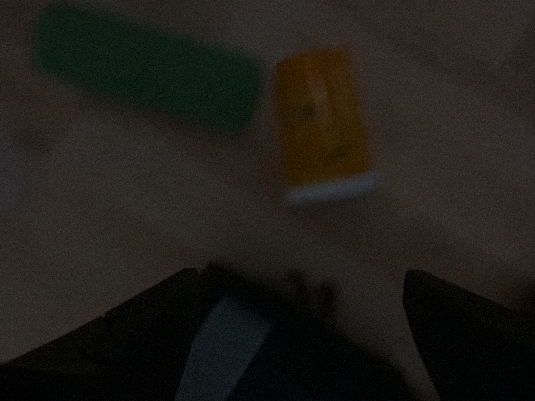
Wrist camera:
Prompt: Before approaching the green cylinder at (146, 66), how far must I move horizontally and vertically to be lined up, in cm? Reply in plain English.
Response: 6.5 cm left and 5.8 cm up, then it's aligned.

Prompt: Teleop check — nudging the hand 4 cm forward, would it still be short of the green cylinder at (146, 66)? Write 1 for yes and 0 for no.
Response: 1

